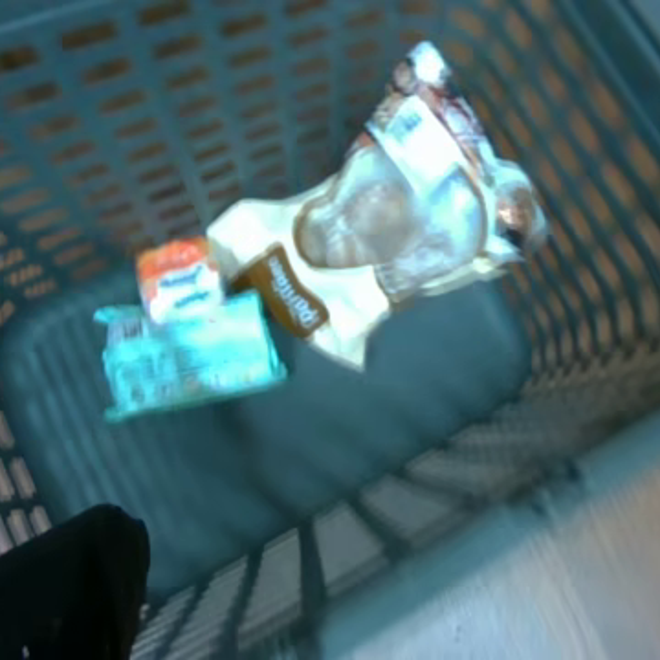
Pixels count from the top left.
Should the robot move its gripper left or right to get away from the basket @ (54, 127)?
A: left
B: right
B
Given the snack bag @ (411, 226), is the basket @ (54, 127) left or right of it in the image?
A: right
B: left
B
